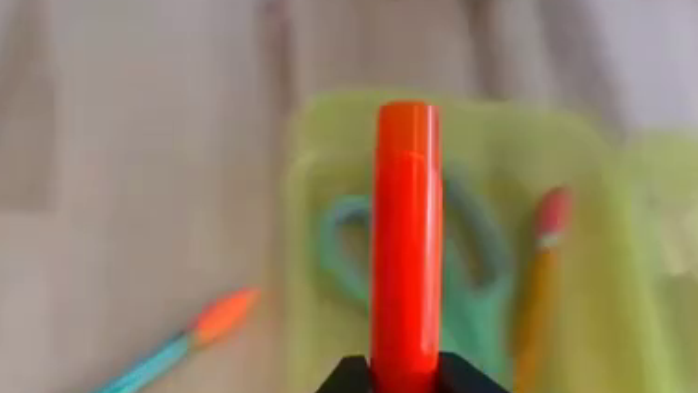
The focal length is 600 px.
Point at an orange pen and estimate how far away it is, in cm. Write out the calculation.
Pixel: (406, 202)
Edges: (370, 355), (437, 356)
Size in pixels = √((437 - 370)² + (356 - 355)²) = 67 px
Real size ≈ 1.1 cm
Depth = focal length · real size / size in pixels = 600 · 1.1 / 67 = 9.9 cm
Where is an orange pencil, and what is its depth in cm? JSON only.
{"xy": [554, 202], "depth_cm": 27.0}
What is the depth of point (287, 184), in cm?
24.0
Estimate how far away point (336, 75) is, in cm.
26.2
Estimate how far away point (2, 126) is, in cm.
21.6
